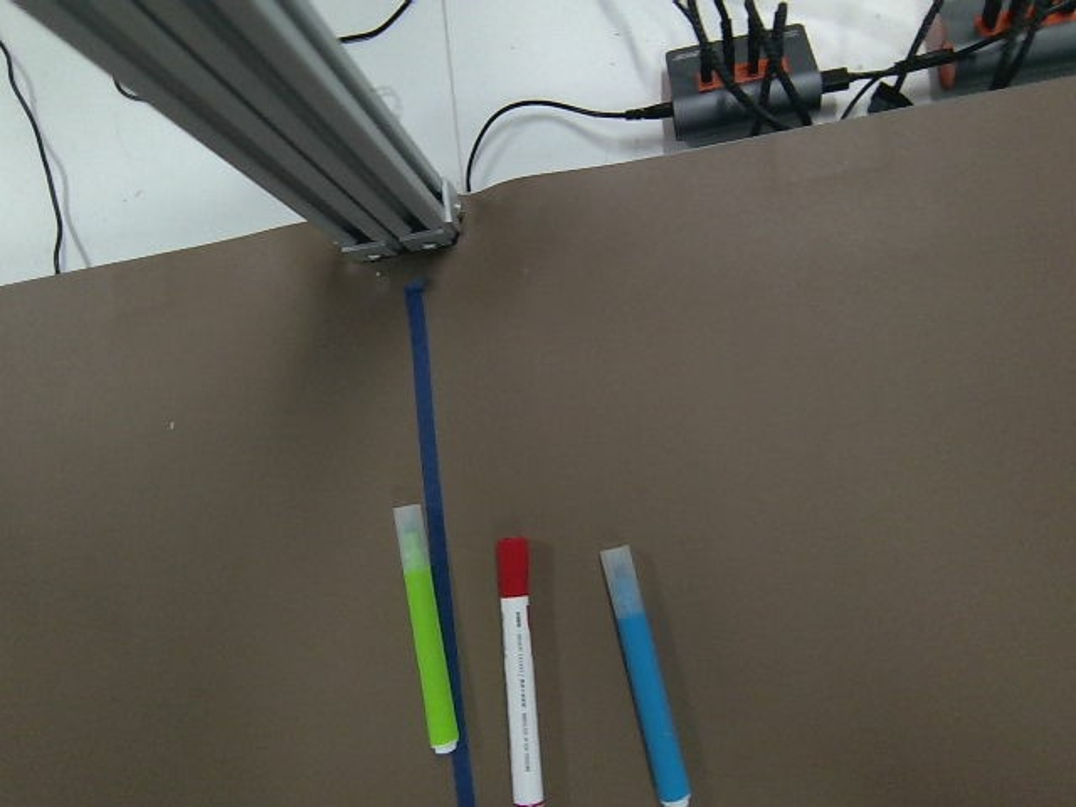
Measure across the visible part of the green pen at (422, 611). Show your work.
True span ≈ 13.2 cm
Edges: (406, 507), (446, 752)
Apparent span = √((446 − 406)² + (752 − 507)²) = 248 px
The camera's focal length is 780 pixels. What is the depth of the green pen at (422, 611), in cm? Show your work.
Distance from the camera = focal length × true span / apparent span = 780 × 13.2 / 248 = 41.5 cm
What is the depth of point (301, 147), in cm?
33.9
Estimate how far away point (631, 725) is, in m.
0.409
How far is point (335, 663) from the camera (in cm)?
44.5
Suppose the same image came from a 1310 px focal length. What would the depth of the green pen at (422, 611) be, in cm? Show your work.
Distance from the camera = focal length × true span / apparent span = 1310 × 13.2 / 248 = 69.7 cm
